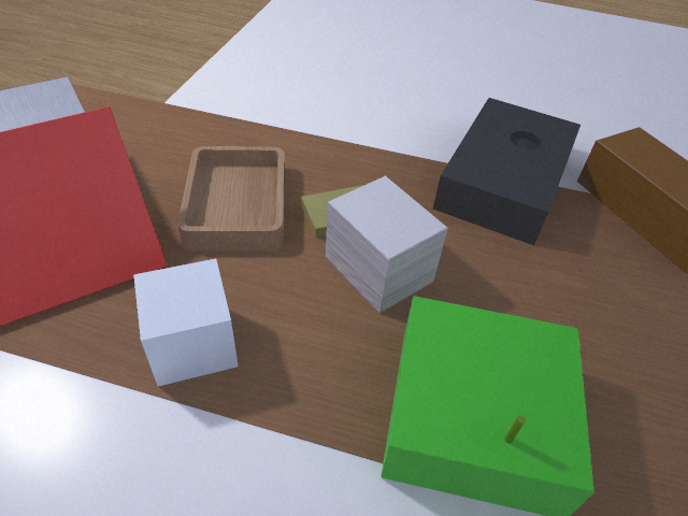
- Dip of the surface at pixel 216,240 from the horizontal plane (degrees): 90
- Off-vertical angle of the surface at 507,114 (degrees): 90
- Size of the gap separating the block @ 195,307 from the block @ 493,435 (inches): 3.9
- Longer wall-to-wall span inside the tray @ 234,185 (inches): 3.7
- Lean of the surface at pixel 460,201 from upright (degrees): 0
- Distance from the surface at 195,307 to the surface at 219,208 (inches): 5.6
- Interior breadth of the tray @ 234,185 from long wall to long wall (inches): 2.6
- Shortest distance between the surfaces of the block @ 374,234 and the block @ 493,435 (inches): 0.9
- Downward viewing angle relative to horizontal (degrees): 47
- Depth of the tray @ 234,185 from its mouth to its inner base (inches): 0.6
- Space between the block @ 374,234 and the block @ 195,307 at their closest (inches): 3.4
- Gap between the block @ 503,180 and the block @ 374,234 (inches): 2.2
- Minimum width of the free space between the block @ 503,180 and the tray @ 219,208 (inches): 4.9
